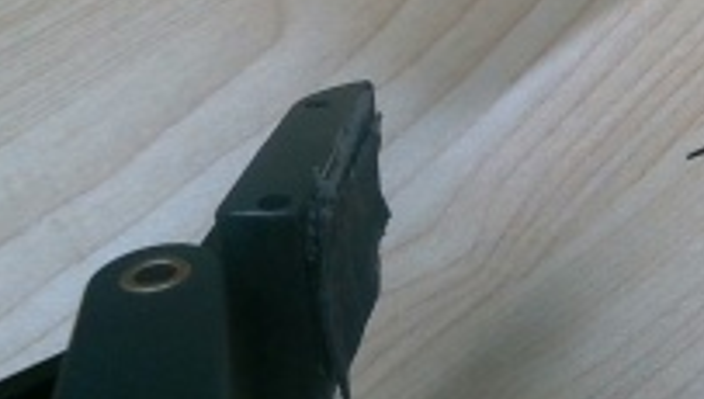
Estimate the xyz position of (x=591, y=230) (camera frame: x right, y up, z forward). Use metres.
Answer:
(0.047, -0.006, 0.143)

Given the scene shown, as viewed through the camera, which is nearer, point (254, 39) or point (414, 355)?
point (414, 355)

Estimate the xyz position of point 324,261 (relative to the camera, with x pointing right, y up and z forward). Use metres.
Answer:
(-0.003, -0.007, 0.082)

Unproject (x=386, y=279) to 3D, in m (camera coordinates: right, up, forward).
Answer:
(0.007, -0.015, 0.146)

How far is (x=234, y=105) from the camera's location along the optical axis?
0.162 meters

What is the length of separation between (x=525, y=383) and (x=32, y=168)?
10.5 cm

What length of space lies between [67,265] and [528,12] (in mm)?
106

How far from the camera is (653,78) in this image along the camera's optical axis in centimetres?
15.2

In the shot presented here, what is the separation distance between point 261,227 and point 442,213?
0.239 ft

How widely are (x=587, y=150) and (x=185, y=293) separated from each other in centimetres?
9.8

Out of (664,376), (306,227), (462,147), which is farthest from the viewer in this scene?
(462,147)

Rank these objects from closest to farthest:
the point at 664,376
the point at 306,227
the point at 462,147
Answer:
the point at 306,227, the point at 664,376, the point at 462,147

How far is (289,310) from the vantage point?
0.083 metres

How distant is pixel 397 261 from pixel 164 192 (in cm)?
4.8

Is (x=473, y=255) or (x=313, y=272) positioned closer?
(x=313, y=272)

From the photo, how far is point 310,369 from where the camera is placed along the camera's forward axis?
0.085m

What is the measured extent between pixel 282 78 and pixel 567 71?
0.060 m

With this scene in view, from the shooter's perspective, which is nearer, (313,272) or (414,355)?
(313,272)

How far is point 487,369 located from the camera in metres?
0.137

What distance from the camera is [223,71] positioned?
0.543ft

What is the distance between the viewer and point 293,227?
0.080 m

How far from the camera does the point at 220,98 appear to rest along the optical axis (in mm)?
163

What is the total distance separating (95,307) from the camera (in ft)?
0.250
